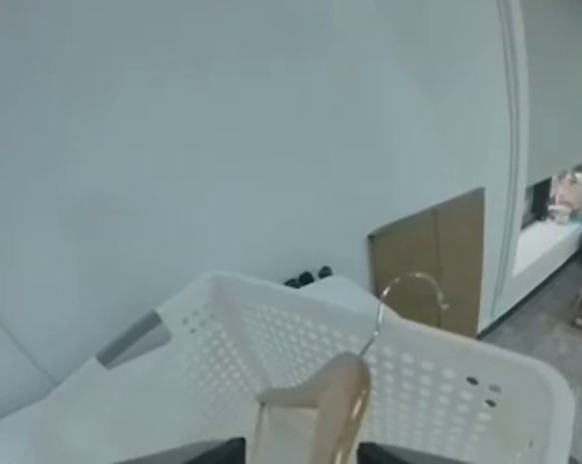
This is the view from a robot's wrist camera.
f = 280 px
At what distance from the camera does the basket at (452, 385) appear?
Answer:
6.4 inches
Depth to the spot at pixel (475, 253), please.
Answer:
46.2 inches
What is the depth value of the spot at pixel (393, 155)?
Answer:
34.7 inches
